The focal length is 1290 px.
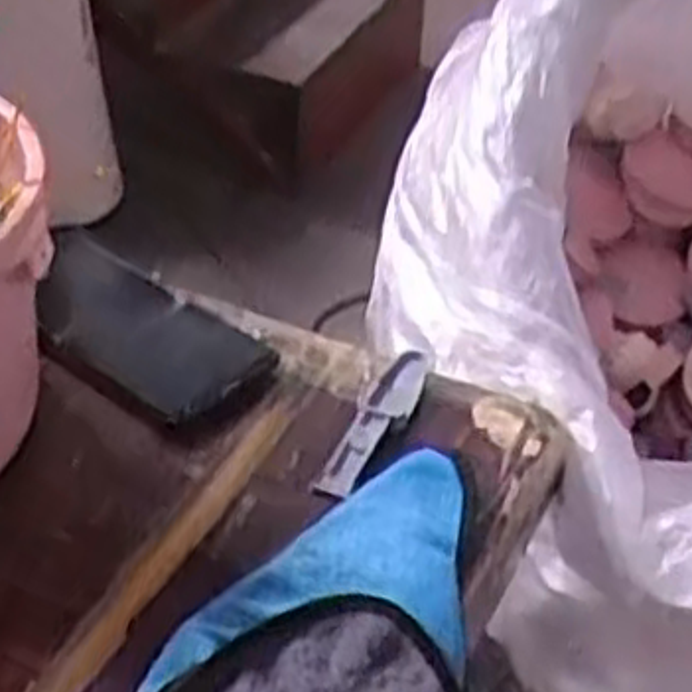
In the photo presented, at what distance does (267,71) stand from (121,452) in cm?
139.4

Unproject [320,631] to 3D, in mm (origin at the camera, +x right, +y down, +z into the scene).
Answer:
(-10, 113, 513)

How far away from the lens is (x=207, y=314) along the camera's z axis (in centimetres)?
67.8

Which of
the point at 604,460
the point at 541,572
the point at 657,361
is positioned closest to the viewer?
the point at 604,460

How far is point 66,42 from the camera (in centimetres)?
190.8

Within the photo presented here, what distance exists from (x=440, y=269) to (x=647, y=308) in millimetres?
248

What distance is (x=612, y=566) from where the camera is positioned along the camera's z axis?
0.629 meters

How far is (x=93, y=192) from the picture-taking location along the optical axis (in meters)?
2.033

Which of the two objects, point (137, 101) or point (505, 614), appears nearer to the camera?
point (505, 614)

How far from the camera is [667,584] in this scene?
627 millimetres

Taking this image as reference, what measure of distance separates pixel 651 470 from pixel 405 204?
0.739ft

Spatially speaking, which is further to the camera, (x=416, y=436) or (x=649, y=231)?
(x=649, y=231)

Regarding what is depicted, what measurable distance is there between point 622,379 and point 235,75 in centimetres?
117.7

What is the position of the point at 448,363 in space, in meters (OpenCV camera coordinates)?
(0.061, 0.011, 0.767)

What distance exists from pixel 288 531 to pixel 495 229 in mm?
213

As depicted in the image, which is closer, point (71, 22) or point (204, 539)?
point (204, 539)

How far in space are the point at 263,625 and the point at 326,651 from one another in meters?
0.032

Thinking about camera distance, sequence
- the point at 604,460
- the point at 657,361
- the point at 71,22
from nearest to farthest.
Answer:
the point at 604,460 < the point at 657,361 < the point at 71,22

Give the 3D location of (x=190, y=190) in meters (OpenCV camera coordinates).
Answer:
(-0.249, -0.249, 2.086)

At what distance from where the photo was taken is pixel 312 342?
0.677 meters

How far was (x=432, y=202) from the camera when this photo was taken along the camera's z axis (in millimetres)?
766

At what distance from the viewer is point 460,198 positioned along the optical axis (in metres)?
0.727

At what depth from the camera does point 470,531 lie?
0.580 meters
